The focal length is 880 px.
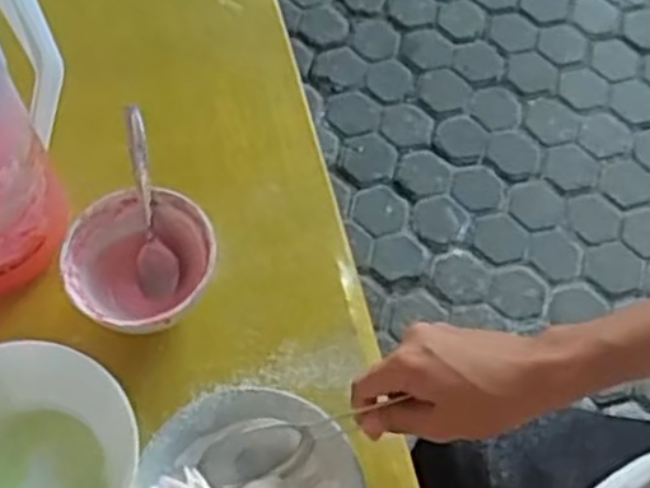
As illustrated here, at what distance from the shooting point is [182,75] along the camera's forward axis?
28.02 inches

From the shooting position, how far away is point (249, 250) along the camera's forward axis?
25.19 inches

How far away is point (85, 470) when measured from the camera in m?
0.569

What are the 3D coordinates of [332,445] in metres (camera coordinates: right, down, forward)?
(0.005, 0.125, 0.560)

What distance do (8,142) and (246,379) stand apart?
0.710 feet

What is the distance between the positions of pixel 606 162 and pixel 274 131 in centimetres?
104.3

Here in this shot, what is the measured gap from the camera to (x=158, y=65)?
71.7 centimetres

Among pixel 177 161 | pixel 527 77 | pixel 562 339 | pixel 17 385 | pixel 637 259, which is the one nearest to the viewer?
pixel 562 339

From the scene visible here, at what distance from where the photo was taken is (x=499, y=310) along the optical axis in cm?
142.9

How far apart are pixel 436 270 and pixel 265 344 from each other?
0.875 metres

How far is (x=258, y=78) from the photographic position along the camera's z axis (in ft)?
2.295

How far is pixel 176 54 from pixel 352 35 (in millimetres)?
976

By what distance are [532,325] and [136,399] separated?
933 millimetres

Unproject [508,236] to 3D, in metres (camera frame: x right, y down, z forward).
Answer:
(0.309, -0.013, 1.491)

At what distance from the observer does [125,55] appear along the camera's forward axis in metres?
0.717

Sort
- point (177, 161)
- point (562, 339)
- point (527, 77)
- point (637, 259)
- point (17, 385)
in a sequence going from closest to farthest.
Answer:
point (562, 339)
point (17, 385)
point (177, 161)
point (637, 259)
point (527, 77)

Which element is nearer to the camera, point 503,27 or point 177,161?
point 177,161

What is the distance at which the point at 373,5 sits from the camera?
1.691 meters

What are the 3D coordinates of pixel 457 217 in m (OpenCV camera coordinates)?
(0.226, -0.046, 1.506)

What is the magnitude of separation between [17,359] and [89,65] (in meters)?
0.260

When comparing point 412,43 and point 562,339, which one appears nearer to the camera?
point 562,339

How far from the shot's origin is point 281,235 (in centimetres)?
64.3
